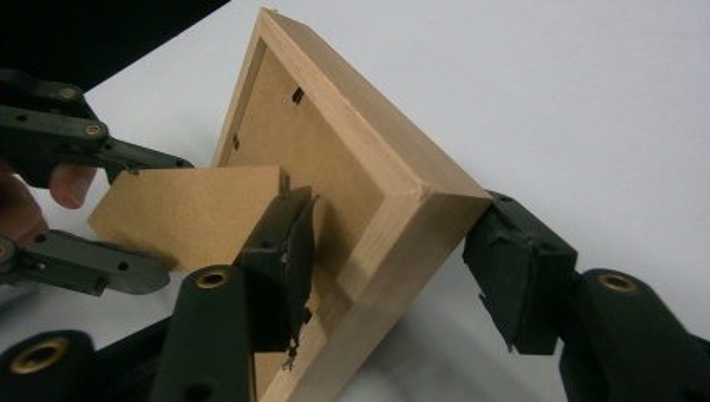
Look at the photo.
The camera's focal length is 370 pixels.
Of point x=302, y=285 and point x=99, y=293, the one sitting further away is point x=99, y=293.
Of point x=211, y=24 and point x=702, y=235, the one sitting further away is point x=211, y=24.
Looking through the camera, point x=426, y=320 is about 0.156 m away.
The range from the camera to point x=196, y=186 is 0.133 m.
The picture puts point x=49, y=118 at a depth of 0.142 m.
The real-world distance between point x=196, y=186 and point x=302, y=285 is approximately 0.071 m.
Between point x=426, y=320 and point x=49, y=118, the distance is 0.173 m.
